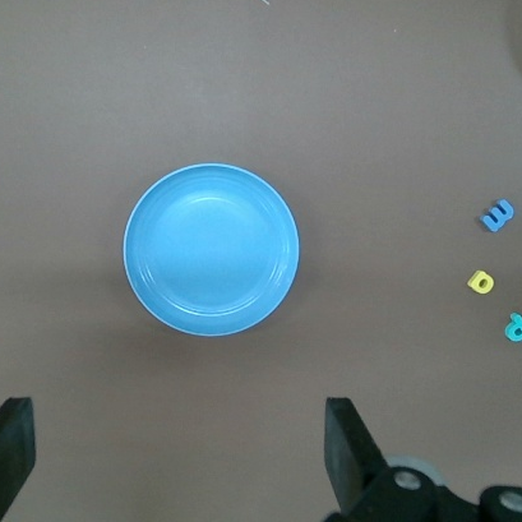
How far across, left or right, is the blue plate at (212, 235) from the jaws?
Right: 0.010 m.
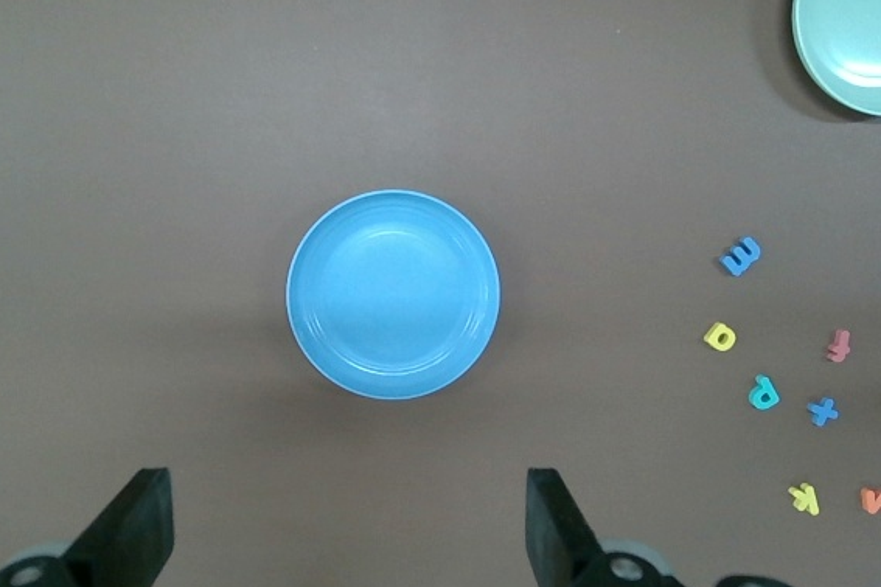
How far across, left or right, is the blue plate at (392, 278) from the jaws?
Right: 0.013 m.
